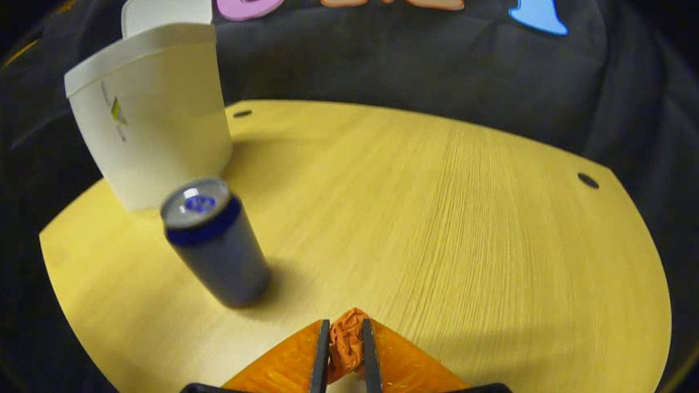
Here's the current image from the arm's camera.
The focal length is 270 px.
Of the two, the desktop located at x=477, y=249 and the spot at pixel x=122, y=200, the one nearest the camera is the desktop located at x=477, y=249.
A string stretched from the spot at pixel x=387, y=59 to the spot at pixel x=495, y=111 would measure 344 mm.
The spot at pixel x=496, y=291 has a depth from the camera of 211 mm.
